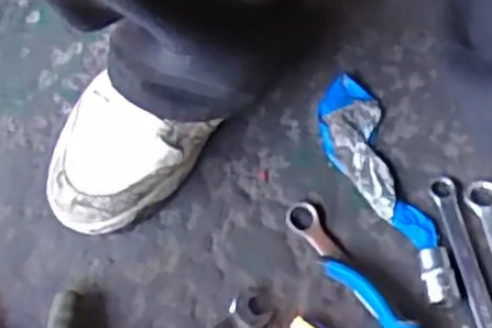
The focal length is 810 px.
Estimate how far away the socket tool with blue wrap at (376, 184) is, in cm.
61.2
